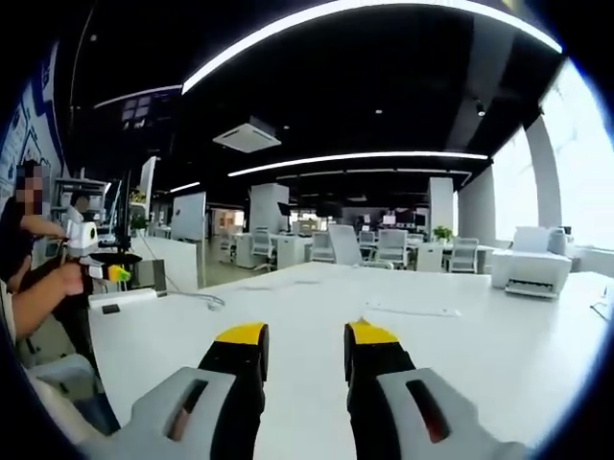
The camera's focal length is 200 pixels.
distance camera to the point at (256, 138)	308 centimeters
lens-to-point at (219, 103) distance	230 centimeters
the point at (470, 267) to the point at (358, 288) dist	280 centimeters
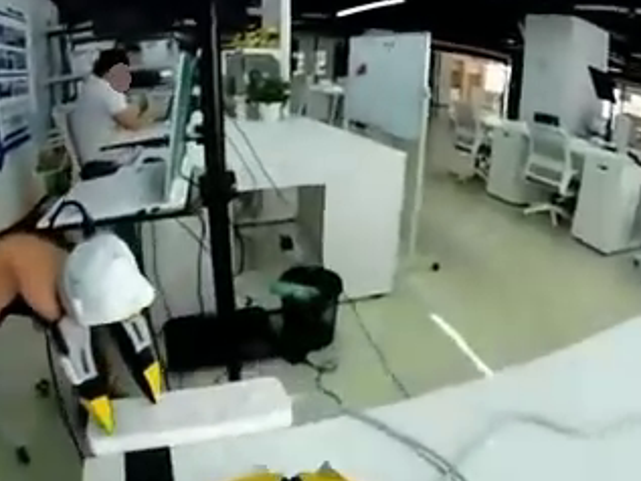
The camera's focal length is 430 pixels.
distance camera to the power strip near (195, 411)	42 centimeters
lens-to-point at (480, 207) distance	378 centimeters
the point at (587, 118) to the power strip near (195, 411) dist	601 centimeters
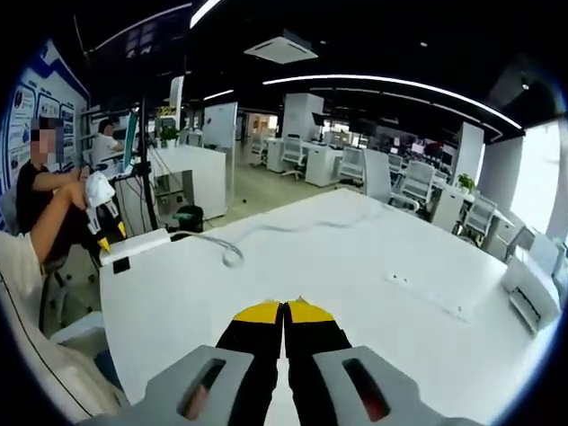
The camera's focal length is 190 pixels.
distance camera to the point at (150, 246)	40 centimeters
lens-to-point at (420, 194) distance	223 centimeters
the point at (290, 194) to the point at (202, 282) dist	282 centimeters
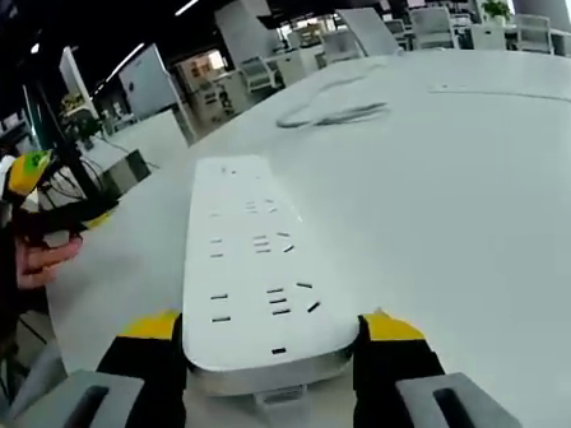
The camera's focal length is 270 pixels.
distance camera to the power strip near (256, 268)	12 centimeters
lens-to-point at (284, 424) distance	9 centimeters
the power strip near (256, 268) to the point at (153, 166) dist	188 centimeters
